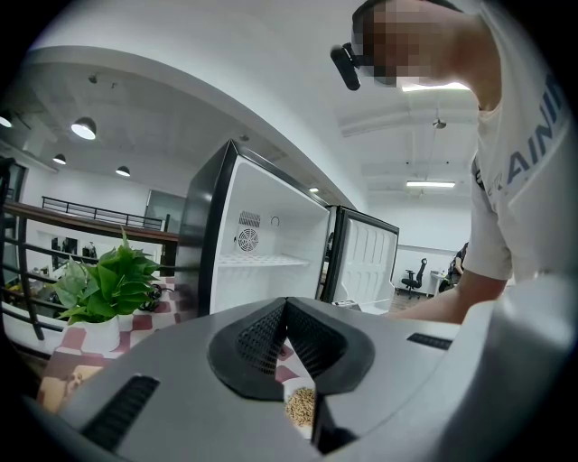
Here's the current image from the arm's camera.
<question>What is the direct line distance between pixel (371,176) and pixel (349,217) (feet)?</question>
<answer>13.2 feet</answer>
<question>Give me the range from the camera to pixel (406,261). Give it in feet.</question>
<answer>10.9 feet</answer>
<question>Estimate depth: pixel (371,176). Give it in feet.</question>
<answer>11.3 feet</answer>
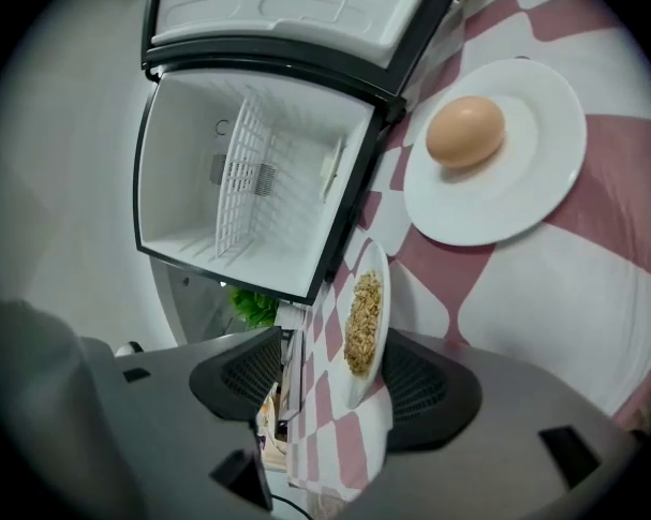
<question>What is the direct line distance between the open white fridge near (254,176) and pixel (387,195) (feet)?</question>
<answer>1.2 feet</answer>
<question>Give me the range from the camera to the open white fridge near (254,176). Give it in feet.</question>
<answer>1.3 feet</answer>
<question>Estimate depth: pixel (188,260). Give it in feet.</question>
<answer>1.0 feet</answer>
